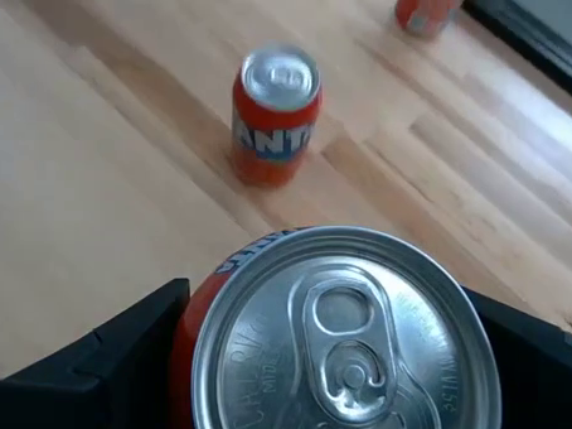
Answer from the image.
[request] Say whether the red can at pixel (339, 340) is less than 2 centimeters from the pincer tips.
[reply] No
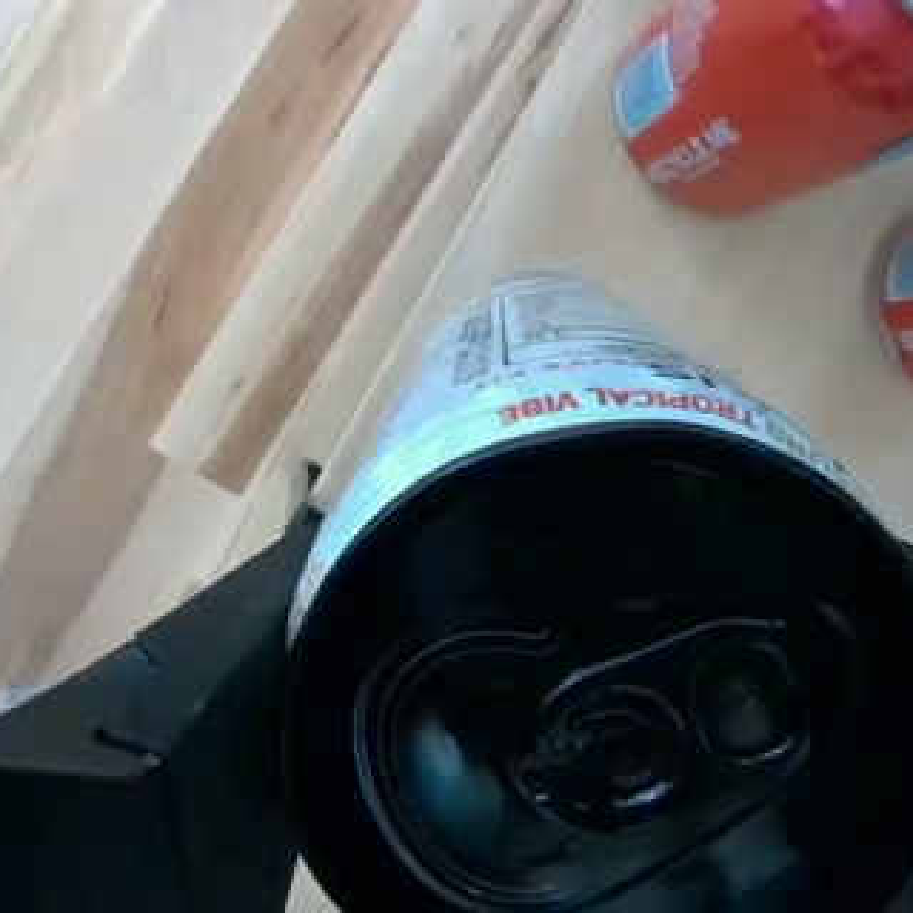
[request] Say whether the white can is less than 1.4 centimeters from the pincer tips.
[reply] No
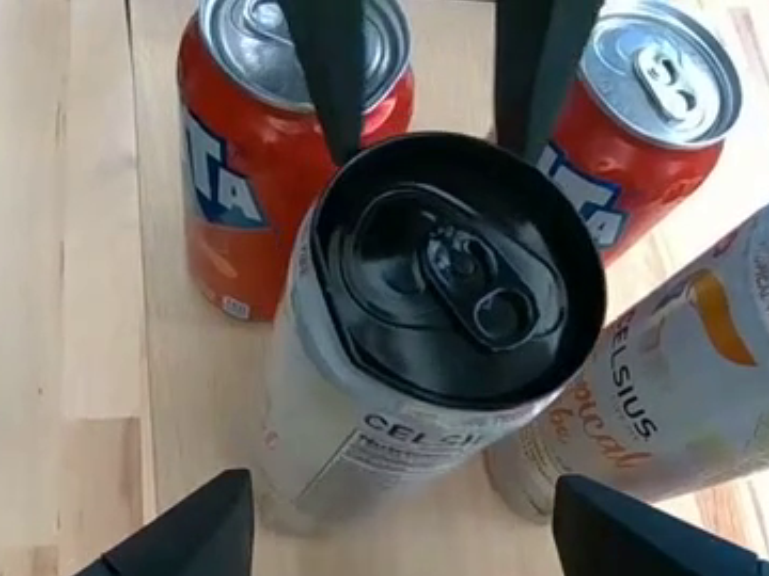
[request] Say whether the orange can at pixel (280, 122) is less than 7.4 centimeters from the pincer tips.
[reply] No
